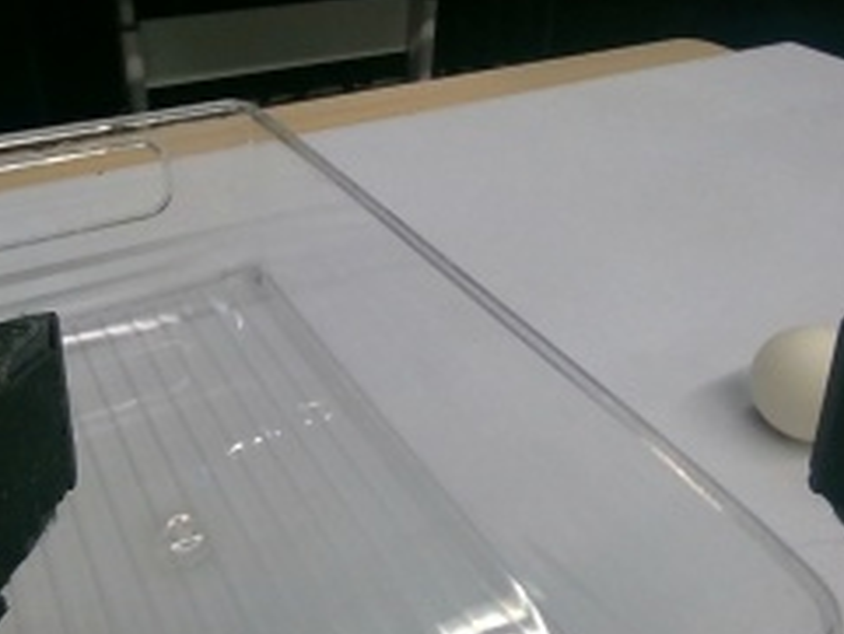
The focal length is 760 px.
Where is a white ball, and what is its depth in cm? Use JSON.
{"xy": [793, 355], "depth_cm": 25.5}
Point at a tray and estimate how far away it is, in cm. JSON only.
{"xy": [383, 523], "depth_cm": 23.6}
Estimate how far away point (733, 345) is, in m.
0.319
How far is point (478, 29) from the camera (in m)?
2.120
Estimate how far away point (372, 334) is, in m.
0.286
